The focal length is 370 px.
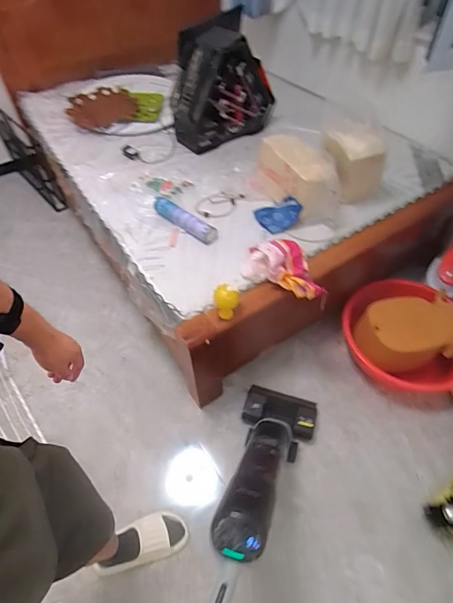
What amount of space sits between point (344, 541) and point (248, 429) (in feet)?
1.56

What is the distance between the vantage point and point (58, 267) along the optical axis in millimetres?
2133

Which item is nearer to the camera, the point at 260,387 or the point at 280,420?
the point at 280,420

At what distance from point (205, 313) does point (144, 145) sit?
3.695 ft

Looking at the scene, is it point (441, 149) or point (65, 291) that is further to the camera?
point (65, 291)

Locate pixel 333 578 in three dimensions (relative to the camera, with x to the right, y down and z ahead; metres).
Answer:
(0.335, 0.866, 1.160)

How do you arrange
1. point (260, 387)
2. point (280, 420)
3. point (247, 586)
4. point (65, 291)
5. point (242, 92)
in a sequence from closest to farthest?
point (247, 586) < point (280, 420) < point (260, 387) < point (242, 92) < point (65, 291)

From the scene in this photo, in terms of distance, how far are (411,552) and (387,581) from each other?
4.71 inches

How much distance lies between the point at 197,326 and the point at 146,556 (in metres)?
0.76

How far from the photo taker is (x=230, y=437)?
4.735 feet

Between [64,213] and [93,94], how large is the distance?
729 mm

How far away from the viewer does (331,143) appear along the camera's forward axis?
1.33 m

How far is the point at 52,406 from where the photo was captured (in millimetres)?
1564

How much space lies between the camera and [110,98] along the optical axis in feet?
7.26

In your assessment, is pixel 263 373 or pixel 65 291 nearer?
pixel 263 373

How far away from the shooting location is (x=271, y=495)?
888mm

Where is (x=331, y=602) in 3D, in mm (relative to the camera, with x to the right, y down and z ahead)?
(320, 916, 1130)

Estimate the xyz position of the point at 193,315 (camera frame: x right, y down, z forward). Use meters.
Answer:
(-0.111, 0.047, 1.241)

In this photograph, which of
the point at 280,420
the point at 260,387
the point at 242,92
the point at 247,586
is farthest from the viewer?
the point at 242,92

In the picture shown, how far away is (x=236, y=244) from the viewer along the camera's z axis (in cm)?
144.8

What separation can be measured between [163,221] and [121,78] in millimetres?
1317

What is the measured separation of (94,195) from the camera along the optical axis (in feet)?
5.52

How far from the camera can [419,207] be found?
1510mm
